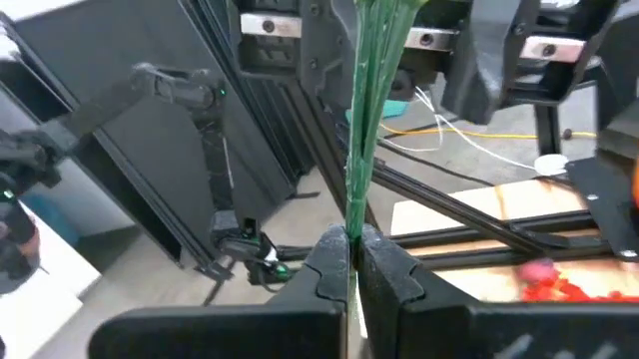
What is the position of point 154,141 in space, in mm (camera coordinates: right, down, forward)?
(-1018, -226, 1904)

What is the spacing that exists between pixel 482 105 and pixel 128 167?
210.0 centimetres

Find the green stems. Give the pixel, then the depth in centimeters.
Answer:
[368,90], 8.5 centimeters

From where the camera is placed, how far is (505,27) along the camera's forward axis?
132 millimetres

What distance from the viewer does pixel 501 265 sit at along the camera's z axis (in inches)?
17.92

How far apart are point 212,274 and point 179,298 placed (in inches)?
10.84

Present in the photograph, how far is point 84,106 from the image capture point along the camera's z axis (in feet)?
1.389

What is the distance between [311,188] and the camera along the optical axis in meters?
2.638

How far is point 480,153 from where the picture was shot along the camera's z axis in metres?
2.028

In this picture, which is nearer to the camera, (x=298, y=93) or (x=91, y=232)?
(x=298, y=93)

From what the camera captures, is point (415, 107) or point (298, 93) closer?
point (298, 93)

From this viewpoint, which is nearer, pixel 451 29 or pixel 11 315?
pixel 451 29

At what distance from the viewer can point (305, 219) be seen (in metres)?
2.302

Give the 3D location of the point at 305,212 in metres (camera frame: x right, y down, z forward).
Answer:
(-0.153, 0.247, 2.378)

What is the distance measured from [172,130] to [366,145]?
2126mm

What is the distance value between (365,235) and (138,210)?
2522 mm

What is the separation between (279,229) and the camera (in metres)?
2.331

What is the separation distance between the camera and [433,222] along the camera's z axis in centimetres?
56.6
